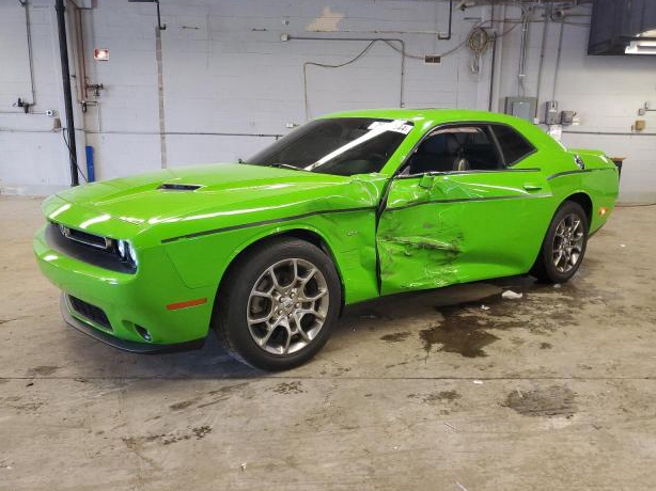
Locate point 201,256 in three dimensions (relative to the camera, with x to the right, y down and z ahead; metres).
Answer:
(-0.57, 0.05, 2.41)

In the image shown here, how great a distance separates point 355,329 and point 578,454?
5.14ft

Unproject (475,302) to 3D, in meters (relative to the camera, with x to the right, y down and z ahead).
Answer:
(1.09, 0.42, 3.93)

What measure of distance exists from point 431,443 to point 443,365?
0.76 metres

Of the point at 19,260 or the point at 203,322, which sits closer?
the point at 203,322

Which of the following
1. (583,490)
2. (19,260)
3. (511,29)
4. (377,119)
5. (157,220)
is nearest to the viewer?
(583,490)

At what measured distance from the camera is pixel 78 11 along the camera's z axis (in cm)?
905

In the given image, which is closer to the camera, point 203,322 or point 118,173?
point 203,322

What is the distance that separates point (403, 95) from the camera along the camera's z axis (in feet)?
31.1

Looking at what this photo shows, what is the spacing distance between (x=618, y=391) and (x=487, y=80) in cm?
782

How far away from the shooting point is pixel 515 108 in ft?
30.3

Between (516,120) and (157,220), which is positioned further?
(516,120)

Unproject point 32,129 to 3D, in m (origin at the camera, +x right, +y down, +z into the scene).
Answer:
(-5.14, -2.02, 9.35)

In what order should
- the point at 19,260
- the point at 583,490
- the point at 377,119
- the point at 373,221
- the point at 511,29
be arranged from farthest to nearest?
the point at 511,29 → the point at 19,260 → the point at 377,119 → the point at 373,221 → the point at 583,490

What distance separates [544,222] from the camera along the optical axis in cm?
394

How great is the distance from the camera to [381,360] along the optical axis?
2980mm

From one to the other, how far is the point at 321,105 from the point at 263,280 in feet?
23.9

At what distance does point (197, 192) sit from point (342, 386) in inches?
47.5

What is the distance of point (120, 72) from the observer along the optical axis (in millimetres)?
9224

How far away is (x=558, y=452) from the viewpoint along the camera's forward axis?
2131 millimetres

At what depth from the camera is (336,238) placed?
9.39 feet

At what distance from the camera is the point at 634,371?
9.31 ft

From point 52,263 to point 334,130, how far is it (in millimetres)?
1921
